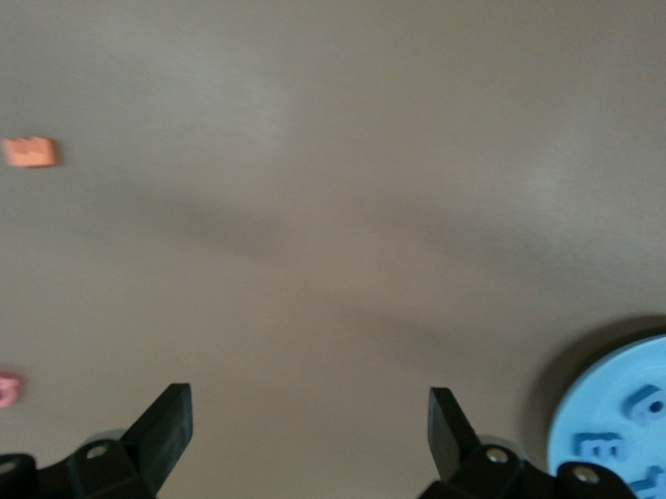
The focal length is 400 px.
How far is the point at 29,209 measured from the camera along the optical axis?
0.319 m

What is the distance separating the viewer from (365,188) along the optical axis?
30.3 cm

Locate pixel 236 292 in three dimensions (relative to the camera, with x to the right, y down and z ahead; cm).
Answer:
(-8.0, 3.1, 32.6)

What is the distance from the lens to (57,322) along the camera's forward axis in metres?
0.341

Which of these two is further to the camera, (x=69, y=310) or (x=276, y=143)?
(x=69, y=310)

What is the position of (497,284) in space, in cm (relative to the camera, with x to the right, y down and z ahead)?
(12.6, 2.4, 31.4)

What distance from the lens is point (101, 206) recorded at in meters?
0.315

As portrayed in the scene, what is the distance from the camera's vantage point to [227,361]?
1.118 feet

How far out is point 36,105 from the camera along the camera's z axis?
0.986 feet

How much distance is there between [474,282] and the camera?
31.5 centimetres

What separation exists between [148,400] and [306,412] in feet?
0.461

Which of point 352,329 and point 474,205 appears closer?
point 474,205

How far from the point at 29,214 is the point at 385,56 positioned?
0.302 m

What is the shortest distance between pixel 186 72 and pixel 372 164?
0.150 m

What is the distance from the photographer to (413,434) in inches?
13.70

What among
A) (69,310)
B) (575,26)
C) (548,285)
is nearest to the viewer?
(575,26)

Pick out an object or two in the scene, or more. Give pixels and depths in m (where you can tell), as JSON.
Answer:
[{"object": "pink letter", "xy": [8, 390]}, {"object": "plate", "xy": [587, 411], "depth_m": 0.328}]

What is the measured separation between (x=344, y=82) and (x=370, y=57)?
0.025 meters
